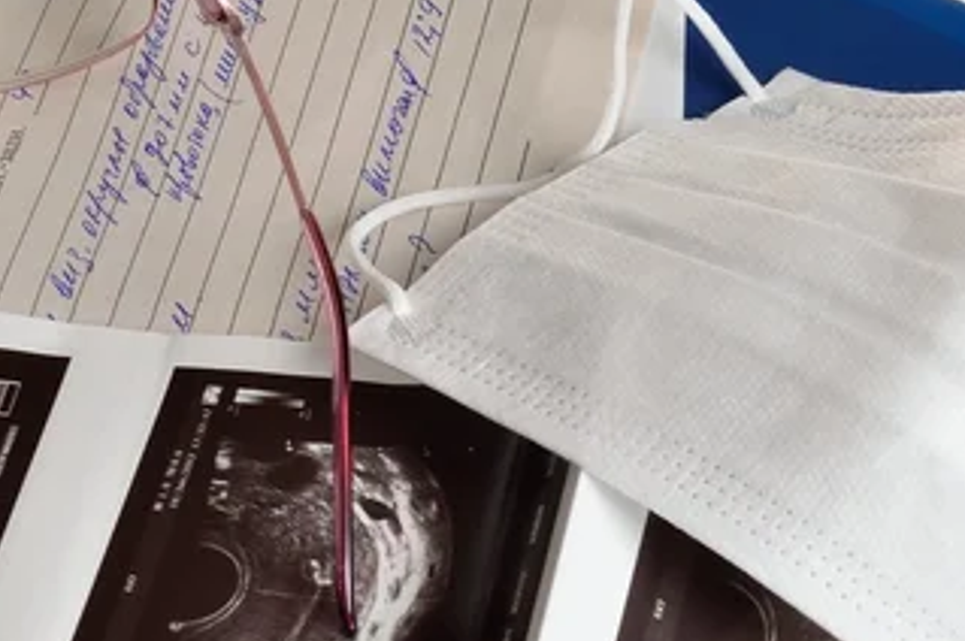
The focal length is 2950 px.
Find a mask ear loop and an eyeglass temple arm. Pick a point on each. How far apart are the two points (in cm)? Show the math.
Mask ear loop: at (582, 152), depth ≈ 42.3 cm
Eyeglass temple arm: at (316, 252), depth ≈ 41.3 cm
Gap in the image plane ≈ 4.1 cm
Depth gap = 42.3 - 41.3 = 1.0 cm
Distance = sqrt(gap in the image plane^2 + depth gap^2) = sqrt(4.1^2 + 1.0^2) = 4.2 cm
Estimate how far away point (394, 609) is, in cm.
38.3
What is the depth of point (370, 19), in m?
0.447
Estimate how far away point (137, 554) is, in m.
0.394
